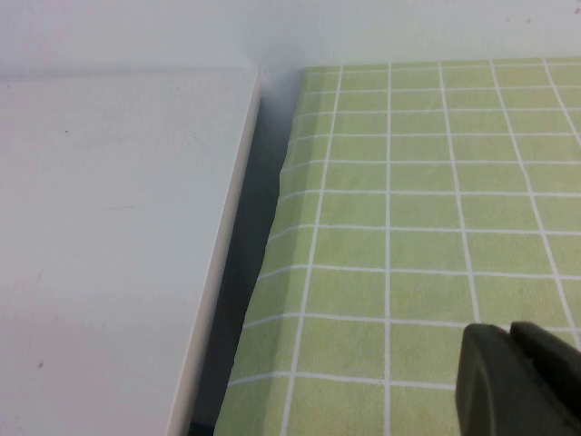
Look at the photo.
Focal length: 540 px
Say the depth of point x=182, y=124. Its depth is about 51.6 cm.
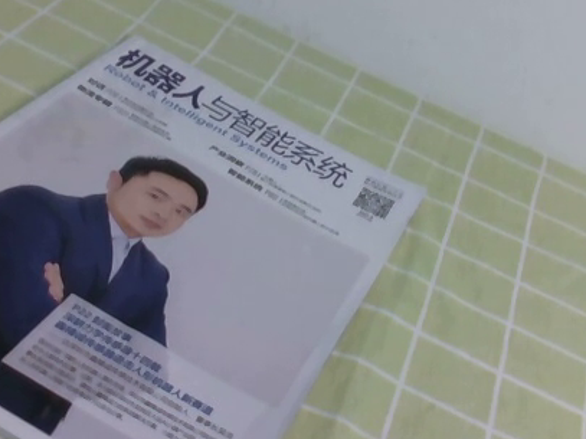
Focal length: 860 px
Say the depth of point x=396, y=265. Its depth is about 49.2 cm.
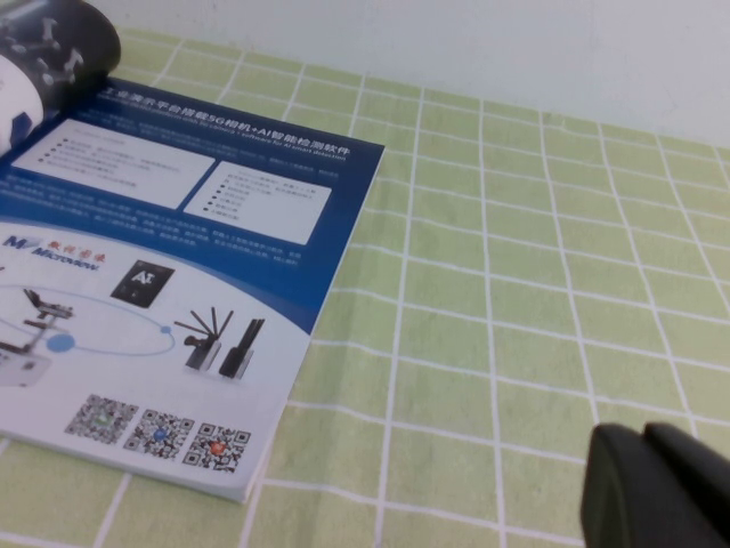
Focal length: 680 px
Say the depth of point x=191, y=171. Its depth is about 41.6 cm.
